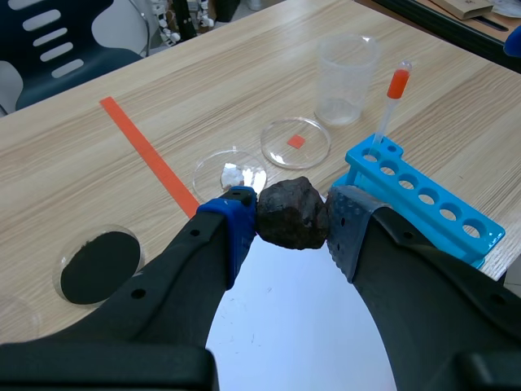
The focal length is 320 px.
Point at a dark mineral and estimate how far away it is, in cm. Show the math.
Location: (292, 212)
Opposite edges: (256, 207), (329, 216)
Span in the image = sqrt((329 - 256)^2 + (216 - 207)^2) = 74 px
Physical span ≈ 3.2 cm
Depth = focal length * physical span / span in the image = 320 * 3.2 / 74 = 13.8 cm
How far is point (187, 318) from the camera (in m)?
0.091
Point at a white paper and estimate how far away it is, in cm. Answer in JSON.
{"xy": [293, 327], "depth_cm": 29.3}
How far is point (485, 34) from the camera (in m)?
0.661
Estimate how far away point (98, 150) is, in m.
0.434
